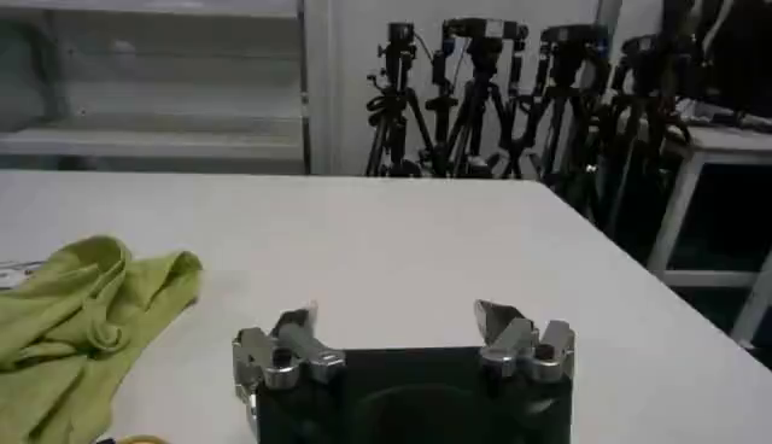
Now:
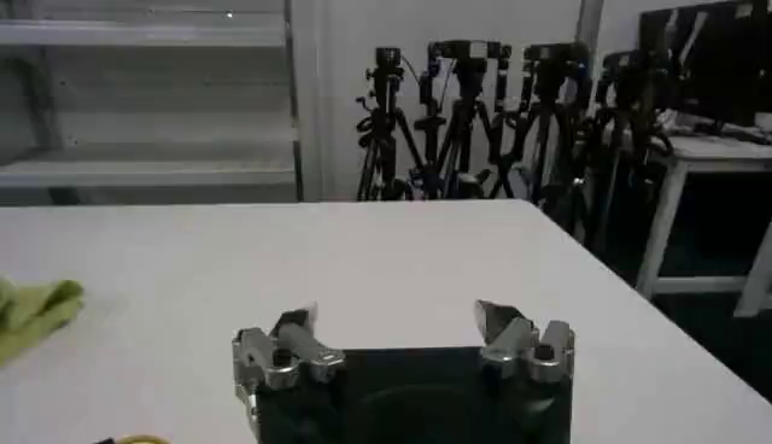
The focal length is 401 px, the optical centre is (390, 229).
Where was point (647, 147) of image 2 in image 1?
[663, 136]
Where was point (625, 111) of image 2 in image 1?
[642, 98]
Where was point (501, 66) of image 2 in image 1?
[516, 48]
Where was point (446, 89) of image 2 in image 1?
[460, 70]
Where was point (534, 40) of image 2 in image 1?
[551, 22]
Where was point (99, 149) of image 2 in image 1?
[107, 119]
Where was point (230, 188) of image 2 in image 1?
[238, 164]
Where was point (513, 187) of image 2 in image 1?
[523, 173]
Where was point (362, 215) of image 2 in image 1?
[371, 192]
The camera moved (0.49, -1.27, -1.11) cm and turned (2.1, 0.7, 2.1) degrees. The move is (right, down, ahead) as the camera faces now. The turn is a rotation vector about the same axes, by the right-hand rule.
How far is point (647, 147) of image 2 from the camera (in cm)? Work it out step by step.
Match in image 1: (663, 136)
Lens distortion: small
With the camera's turn undone = (663, 136) rotated by (-2.1, -0.7, -2.1) degrees = (650, 142)
Shift in y = 142 − 147 = -5 px, too small to triangulate
Depth by eye ≈ 120.7 cm
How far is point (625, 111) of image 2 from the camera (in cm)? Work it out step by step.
Match in image 1: (642, 98)
Lens distortion: small
With the camera's turn undone = (642, 98) rotated by (-2.1, -0.7, -2.1) degrees = (628, 106)
Shift in y = 106 − 111 = -5 px, too small to triangulate
Depth by eye ≈ 130.3 cm
